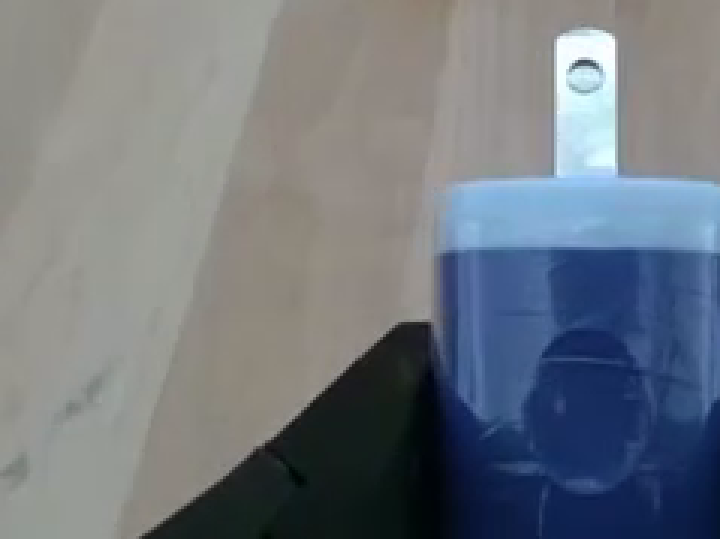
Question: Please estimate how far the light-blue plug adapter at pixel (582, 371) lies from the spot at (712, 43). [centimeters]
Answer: About 21.1 cm.

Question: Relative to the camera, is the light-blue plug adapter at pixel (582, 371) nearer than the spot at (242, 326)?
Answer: Yep

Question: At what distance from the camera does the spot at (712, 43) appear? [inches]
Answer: The depth is 10.4 in.

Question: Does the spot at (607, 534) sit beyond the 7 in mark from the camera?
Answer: Nope

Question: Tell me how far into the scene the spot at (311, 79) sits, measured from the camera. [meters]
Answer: Somewhere near 0.260 m.

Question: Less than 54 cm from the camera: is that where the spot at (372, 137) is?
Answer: Yep

